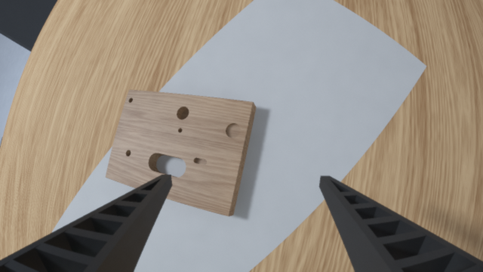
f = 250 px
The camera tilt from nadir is 19°.
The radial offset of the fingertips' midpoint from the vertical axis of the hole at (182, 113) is 111 millimeters.
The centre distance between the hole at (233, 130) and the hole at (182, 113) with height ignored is 56 millimeters.
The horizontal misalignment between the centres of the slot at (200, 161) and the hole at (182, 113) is 53 millimeters.
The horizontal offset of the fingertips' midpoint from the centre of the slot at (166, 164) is 102 millimeters.
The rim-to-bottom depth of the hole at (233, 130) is 3 millimeters.
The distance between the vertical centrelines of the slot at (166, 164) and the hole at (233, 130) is 73 millimeters.
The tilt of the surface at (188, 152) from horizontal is 0°.
